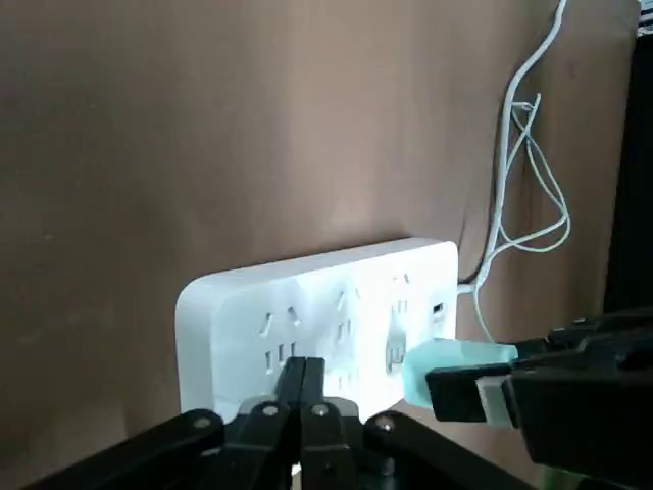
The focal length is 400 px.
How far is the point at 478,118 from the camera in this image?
0.333 m

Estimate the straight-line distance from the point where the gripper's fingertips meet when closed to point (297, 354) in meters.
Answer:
0.010

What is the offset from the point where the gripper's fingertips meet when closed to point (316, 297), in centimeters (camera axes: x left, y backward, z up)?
(-0.3, -1.0, 3.1)

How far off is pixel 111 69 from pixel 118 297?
7.4 centimetres

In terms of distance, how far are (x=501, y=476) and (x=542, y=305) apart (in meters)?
0.535

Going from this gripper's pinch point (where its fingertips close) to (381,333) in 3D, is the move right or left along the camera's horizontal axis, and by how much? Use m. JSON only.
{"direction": "right", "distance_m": 0.035}

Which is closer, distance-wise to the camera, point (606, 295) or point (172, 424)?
point (172, 424)

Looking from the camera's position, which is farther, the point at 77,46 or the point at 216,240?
the point at 216,240

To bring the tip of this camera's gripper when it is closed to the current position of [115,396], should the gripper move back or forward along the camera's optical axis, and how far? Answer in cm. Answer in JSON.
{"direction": "back", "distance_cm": 2.0}

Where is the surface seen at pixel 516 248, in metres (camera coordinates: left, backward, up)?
(-0.211, -0.440, 0.002)

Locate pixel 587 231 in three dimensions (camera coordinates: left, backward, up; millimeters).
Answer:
(-490, -744, 37)

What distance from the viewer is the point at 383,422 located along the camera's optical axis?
0.103 m

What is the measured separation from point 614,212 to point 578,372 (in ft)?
3.391

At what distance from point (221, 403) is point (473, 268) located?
10.87 inches

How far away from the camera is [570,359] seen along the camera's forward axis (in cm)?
14.5

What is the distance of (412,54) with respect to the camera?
25.1cm

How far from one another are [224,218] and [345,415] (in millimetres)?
90

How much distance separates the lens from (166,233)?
144mm

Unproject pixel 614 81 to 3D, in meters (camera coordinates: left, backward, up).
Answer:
(-0.588, -0.805, 0.348)

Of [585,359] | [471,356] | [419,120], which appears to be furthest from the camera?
[419,120]

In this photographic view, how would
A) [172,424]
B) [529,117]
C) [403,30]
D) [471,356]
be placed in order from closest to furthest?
[172,424] → [471,356] → [403,30] → [529,117]

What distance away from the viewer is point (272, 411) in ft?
0.358

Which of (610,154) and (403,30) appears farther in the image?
(610,154)

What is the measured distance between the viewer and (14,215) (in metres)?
0.111

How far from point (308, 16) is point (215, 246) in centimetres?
11.7

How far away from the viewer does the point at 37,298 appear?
0.117m

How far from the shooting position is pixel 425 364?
191 millimetres
